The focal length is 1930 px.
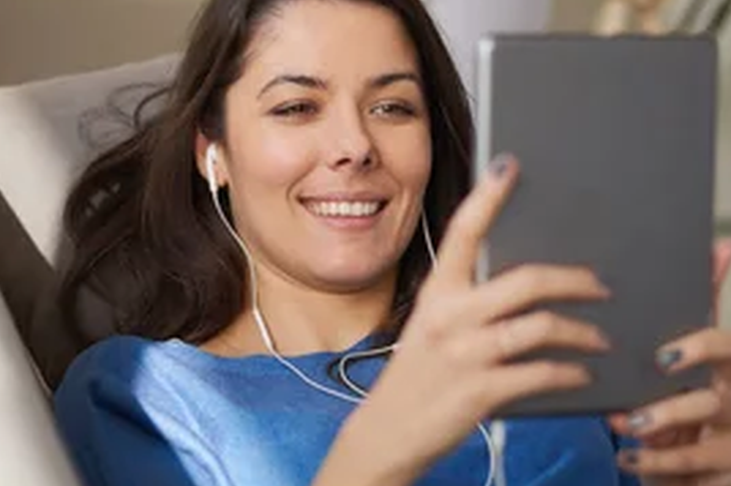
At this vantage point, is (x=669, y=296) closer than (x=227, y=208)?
Yes

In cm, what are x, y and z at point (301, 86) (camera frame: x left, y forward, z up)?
(5, 140, 11)

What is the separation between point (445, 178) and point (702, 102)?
468mm

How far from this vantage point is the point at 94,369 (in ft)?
4.62

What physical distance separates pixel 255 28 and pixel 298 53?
0.06 m

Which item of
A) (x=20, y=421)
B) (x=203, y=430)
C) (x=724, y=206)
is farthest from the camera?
(x=724, y=206)

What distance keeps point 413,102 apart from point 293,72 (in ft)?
0.29

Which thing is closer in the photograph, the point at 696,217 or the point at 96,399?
the point at 696,217

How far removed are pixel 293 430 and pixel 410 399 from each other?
0.29 m

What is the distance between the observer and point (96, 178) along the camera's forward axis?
5.36 ft

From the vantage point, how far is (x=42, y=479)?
2.93 ft

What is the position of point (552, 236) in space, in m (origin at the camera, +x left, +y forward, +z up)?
(-0.10, 1.06, 0.00)

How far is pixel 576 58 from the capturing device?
1.04 metres

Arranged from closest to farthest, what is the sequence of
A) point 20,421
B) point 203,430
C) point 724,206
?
point 20,421 < point 203,430 < point 724,206

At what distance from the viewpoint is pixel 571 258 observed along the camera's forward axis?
1067mm

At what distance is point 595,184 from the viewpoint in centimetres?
106

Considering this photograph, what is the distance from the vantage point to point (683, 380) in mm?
1114

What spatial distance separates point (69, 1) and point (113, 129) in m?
1.80

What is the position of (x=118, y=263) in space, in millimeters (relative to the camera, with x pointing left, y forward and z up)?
(202, 1582, -17)

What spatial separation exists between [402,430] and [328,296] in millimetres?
408

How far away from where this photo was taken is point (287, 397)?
1.40 meters

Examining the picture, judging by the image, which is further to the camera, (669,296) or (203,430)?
(203,430)

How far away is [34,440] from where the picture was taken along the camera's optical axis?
93 cm
